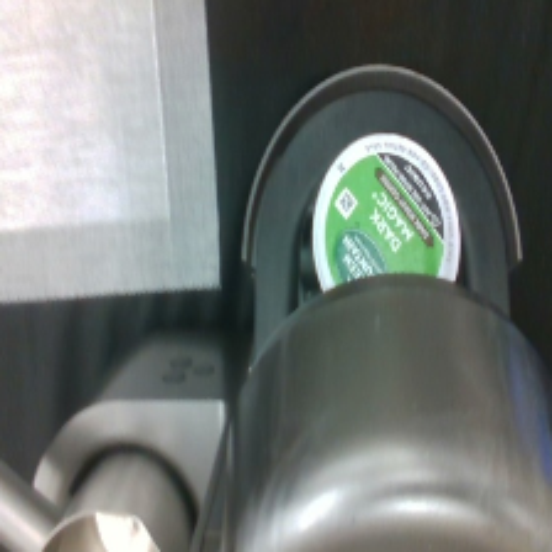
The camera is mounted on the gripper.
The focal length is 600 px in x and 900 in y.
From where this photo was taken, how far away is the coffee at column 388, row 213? about 8.3in
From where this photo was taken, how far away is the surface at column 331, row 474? about 5.7in
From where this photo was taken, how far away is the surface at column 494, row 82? about 18.8in
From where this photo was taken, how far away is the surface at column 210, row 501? about 12.0in
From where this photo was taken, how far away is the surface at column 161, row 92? about 19.5in
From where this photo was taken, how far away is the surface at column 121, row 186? about 20.1in
